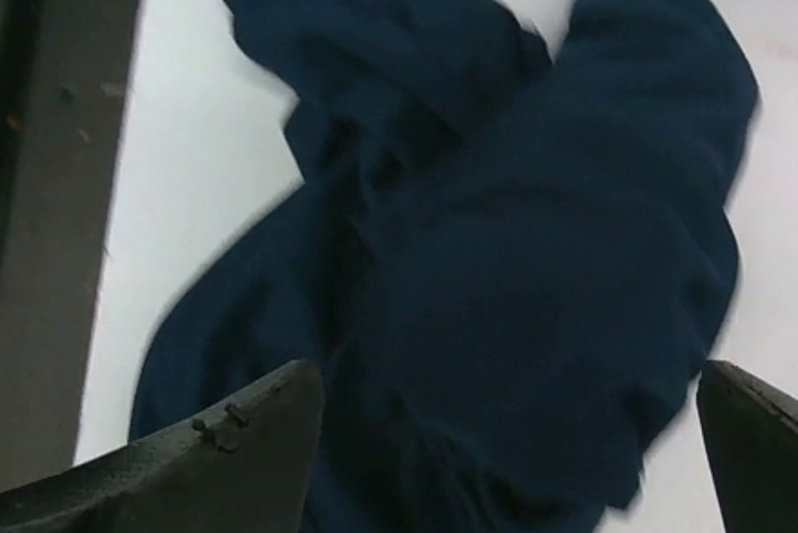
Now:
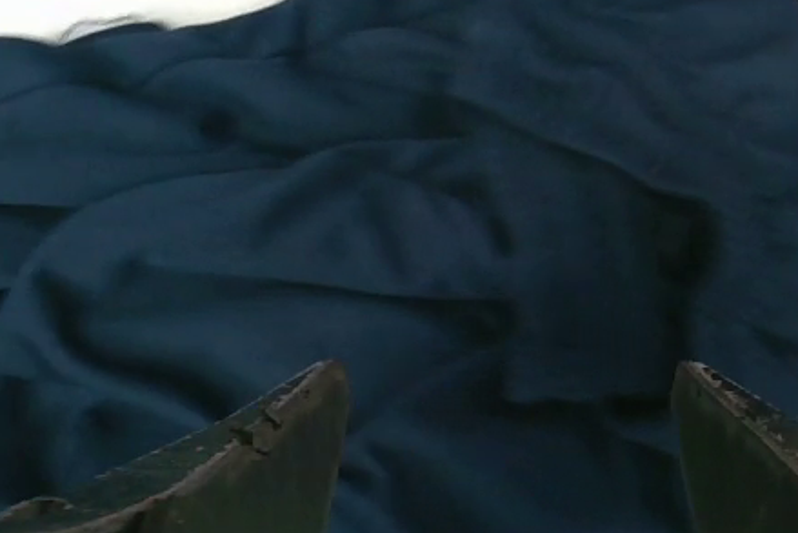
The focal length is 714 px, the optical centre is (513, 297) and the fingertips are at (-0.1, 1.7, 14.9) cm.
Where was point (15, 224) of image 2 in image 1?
[433, 127]
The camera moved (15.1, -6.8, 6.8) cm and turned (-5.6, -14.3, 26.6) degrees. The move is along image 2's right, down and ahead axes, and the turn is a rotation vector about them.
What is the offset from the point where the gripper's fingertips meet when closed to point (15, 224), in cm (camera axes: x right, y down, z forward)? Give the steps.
Match in image 1: (433, 127)
Lens distortion: small
With the camera's turn undone = (433, 127) rotated by (5.6, 14.3, -26.6) degrees = (521, 70)
Shift in x = 521 - 15 = 506 px
Pixels from centre = 521 - 513 = 8 px
Depth = (focal length × move right - pixels from centre × move ahead) / shift = (714 × 15.1 - 8 × 6.8) / 506 = (10781.4 - 54.4) / 506 = 10727 / 506 = 21.2 cm
Right of the camera ≈ -15.0 cm
Down from the camera ≈ -2.2 cm
From the fingertips = (right, down, depth) - fingertips = (-15.0, -2.2, 21.2) - (-0.1, 1.7, 14.9) = (-14.9, -3.9, 6.3) cm
Between the fingers? no
